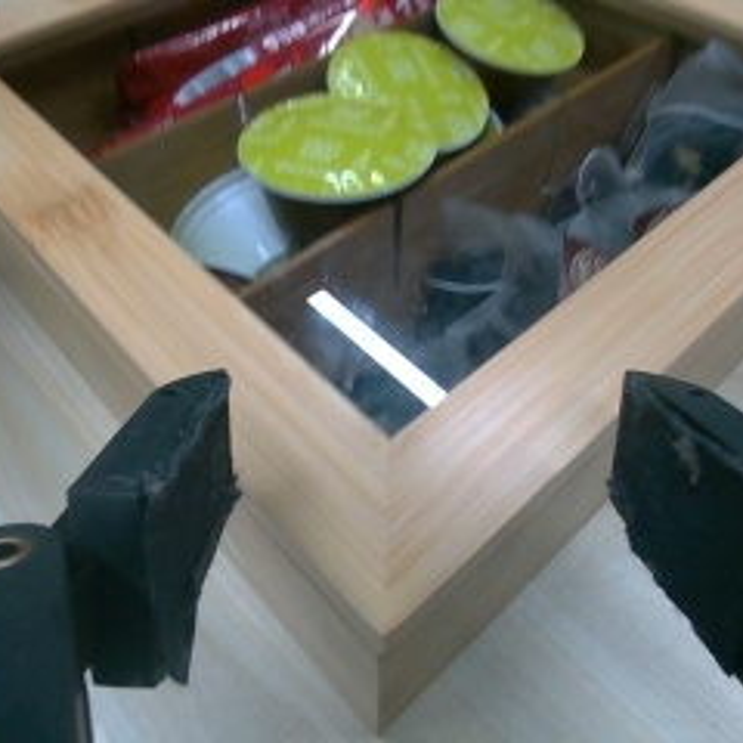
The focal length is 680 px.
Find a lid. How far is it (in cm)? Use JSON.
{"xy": [391, 66], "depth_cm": 21.6}
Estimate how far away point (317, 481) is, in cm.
11.1
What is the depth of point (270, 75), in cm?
22.0
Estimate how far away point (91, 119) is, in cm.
24.1
